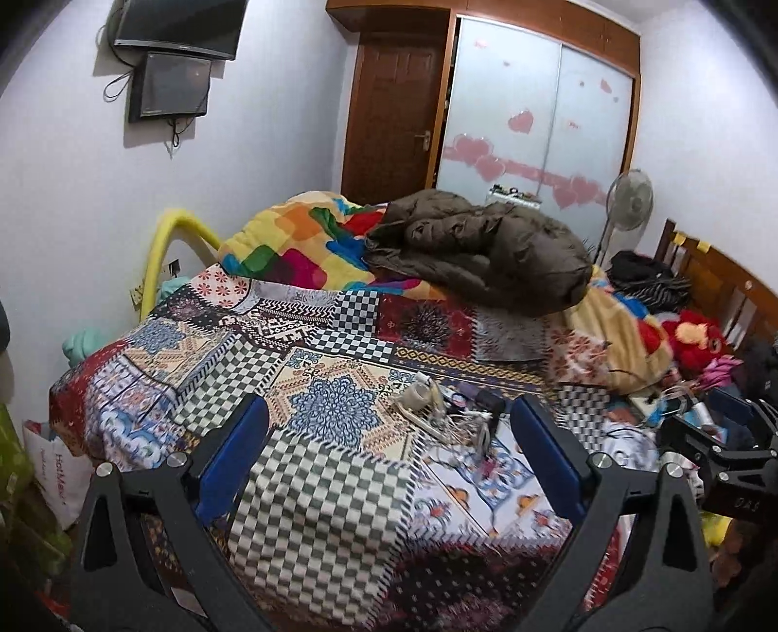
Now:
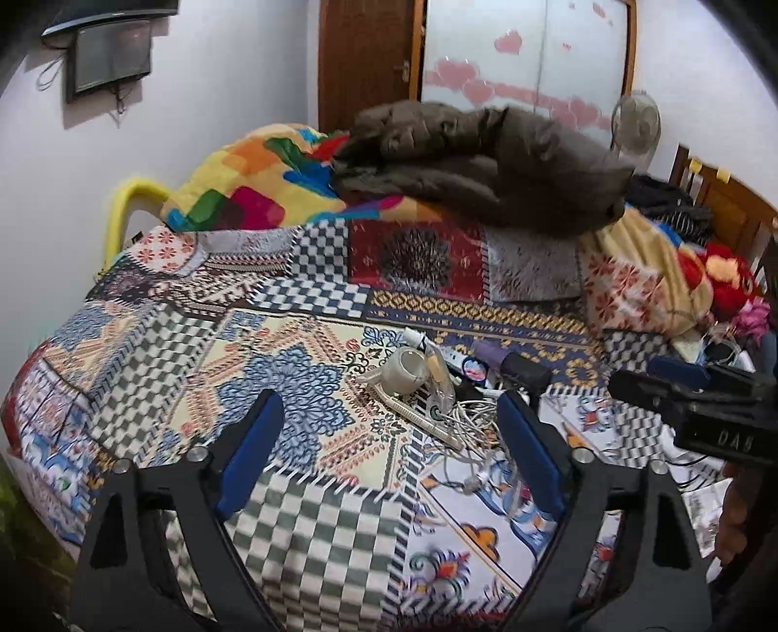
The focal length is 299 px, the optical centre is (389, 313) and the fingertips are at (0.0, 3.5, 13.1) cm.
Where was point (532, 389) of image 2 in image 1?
[494, 412]
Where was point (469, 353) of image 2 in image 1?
[456, 390]
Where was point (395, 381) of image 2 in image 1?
[410, 401]
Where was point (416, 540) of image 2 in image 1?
[419, 492]
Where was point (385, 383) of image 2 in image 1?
[404, 402]
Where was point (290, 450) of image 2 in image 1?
[343, 437]
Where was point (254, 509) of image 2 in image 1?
[317, 470]
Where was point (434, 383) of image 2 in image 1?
[434, 404]
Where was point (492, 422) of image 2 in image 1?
[468, 431]
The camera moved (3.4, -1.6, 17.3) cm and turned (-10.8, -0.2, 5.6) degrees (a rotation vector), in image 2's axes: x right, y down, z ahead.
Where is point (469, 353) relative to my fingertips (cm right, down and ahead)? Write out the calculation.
Match in image 1: (456, 390)
Lens distortion: too large to triangulate
Estimated depth: about 29.7 cm
Right of the camera: about 8.2 cm
Down from the camera: about 4.1 cm
From the fingertips = (right, down, depth) - fingertips = (8.2, 4.1, 29.7) - (0.0, 3.5, 13.1) = (8.2, 0.6, 16.6) cm
Is that point where the fingertips would close? no
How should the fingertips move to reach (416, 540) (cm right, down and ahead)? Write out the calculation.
Match in image 1: (419, 492)
Lens distortion: too large to triangulate
Estimated depth: about 16.7 cm
Right of the camera: about 1.9 cm
Down from the camera: about 16.2 cm
From the fingertips = (right, down, depth) - fingertips = (1.9, 16.2, 16.7) - (0.0, 3.5, 13.1) = (1.9, 12.7, 3.6) cm
Is that point where the fingertips would close? no
